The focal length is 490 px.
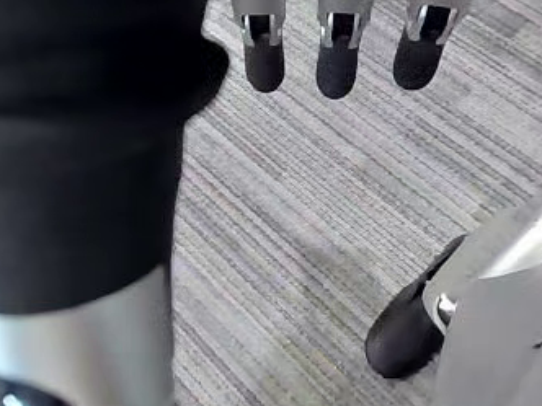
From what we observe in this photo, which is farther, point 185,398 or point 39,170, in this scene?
point 185,398

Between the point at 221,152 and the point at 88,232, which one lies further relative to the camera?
the point at 221,152

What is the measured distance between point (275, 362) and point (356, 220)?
7.34 inches

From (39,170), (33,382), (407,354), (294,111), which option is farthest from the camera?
(294,111)

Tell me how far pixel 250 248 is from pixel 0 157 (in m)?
0.520

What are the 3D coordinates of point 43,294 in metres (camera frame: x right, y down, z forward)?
(-0.050, 0.020, 0.110)

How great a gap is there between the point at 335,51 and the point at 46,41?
0.141 meters

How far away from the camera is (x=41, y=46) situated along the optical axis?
7.8 cm

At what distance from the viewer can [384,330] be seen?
0.512 m

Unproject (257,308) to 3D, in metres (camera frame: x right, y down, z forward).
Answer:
(-0.016, 0.124, 0.583)

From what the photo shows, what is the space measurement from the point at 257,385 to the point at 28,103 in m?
0.528

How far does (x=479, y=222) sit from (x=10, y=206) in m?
0.530

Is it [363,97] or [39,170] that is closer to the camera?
[39,170]

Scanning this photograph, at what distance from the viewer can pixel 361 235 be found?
57.5 centimetres

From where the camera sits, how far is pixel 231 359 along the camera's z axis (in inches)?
22.65

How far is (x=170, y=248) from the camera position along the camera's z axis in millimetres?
131

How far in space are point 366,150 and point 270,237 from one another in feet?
0.513

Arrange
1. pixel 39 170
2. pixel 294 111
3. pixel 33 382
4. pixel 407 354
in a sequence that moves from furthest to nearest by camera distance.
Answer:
pixel 294 111
pixel 407 354
pixel 33 382
pixel 39 170

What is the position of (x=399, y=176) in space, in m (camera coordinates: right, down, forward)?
(0.150, -0.031, 0.579)

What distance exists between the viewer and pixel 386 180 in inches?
22.92

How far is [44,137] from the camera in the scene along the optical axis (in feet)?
0.282

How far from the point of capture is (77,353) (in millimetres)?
121

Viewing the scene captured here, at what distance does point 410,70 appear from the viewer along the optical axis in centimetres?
20.0
